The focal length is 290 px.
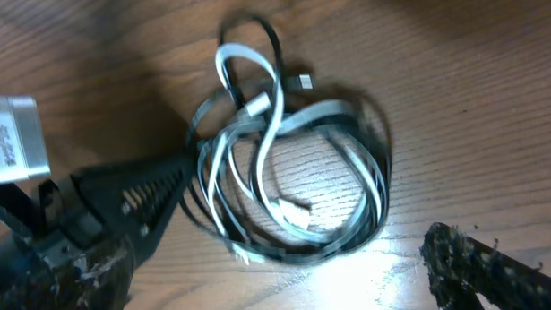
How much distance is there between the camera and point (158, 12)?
21.2 cm

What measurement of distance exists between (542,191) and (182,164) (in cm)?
23.9

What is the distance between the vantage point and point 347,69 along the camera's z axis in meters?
0.189

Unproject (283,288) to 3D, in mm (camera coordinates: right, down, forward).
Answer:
(7, 117, 255)

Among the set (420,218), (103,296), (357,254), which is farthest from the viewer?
(357,254)

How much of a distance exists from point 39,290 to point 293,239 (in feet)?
0.633

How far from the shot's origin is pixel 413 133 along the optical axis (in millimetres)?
190

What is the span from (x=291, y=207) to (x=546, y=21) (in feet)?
0.615

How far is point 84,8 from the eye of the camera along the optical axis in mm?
227

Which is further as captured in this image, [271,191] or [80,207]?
[271,191]

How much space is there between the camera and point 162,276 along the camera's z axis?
0.959 ft

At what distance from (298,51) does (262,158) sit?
8.1 cm

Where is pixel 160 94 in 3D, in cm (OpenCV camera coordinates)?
(-9.2, -4.9, 23.1)

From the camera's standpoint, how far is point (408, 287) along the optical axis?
0.222m

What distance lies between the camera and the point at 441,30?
6.66 inches

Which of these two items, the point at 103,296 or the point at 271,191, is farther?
the point at 271,191

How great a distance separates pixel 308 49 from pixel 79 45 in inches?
7.62

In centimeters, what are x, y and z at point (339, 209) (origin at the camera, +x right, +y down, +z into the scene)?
(4.8, 4.1, 21.9)

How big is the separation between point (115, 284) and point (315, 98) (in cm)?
15.8

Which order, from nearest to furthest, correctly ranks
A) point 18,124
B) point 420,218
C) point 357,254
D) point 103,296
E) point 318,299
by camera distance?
1. point 103,296
2. point 18,124
3. point 420,218
4. point 357,254
5. point 318,299

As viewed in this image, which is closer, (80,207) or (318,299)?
(80,207)

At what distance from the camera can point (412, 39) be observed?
0.175 metres

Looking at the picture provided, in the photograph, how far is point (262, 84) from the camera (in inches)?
8.16
